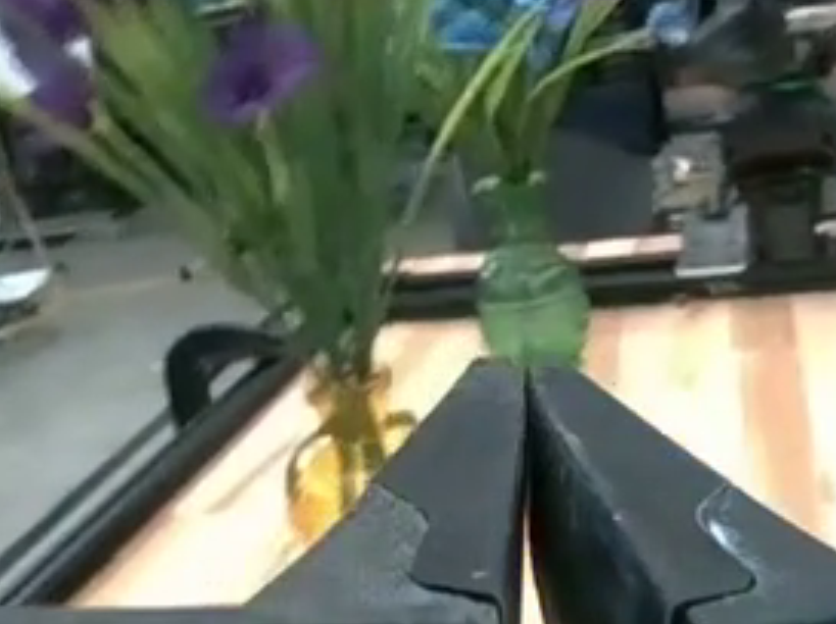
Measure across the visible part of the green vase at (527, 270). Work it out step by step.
True size ≈ 6.3 cm
Endpoints: (479, 270), (577, 270)
Apparent size = 577 - 479 = 98 px
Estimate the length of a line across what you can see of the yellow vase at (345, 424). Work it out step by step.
True size ≈ 6.2 cm
Endpoints: (288, 495), (388, 372)
Apparent size = √((388 - 288)² + (495 - 372)²) = 159 px
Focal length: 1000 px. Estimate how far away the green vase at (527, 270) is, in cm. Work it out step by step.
Distance from the camera = focal length × true size / apparent size = 1000 × 6.3 / 98 = 64.3 cm
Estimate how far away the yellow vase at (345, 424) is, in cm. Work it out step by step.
Distance from the camera = focal length × true size / apparent size = 1000 × 6.2 / 159 = 39.0 cm
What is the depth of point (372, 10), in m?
0.302
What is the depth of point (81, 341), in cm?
404.7
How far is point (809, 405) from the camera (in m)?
0.559
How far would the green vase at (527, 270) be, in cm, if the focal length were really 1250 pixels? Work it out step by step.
Distance from the camera = focal length × true size / apparent size = 1250 × 6.3 / 98 = 80.4 cm
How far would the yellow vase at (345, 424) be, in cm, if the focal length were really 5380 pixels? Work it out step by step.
Distance from the camera = focal length × true size / apparent size = 5380 × 6.2 / 159 = 209.8 cm
